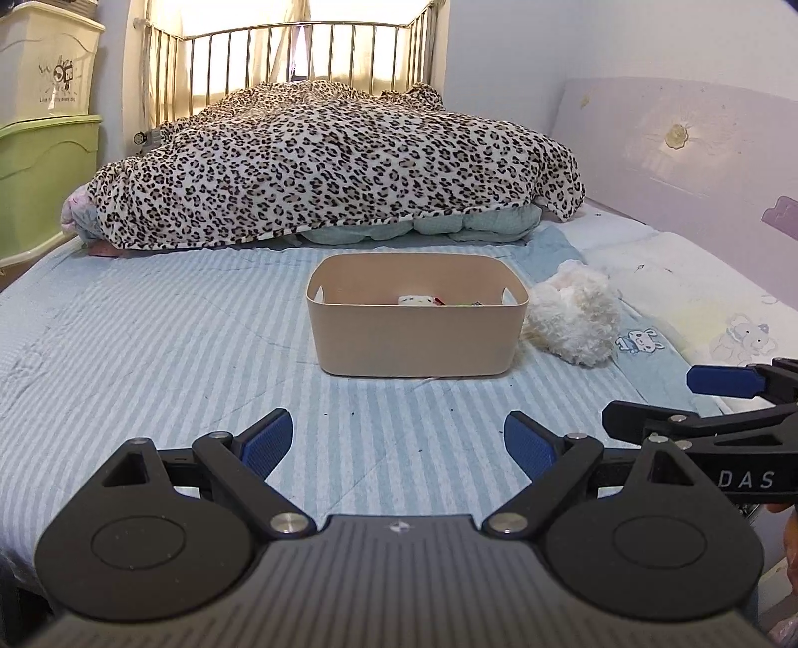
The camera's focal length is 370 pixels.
Comparing the leopard-print blanket at <329, 165> with the white fluffy plush toy at <574, 319>, the nearer to the camera is the white fluffy plush toy.
The width of the beige plastic bin at <417, 339> is 27.1 cm.
The segment joining the leopard-print blanket at <329, 165> and the lilac headboard at <689, 160> has a length of 104.0 cm.
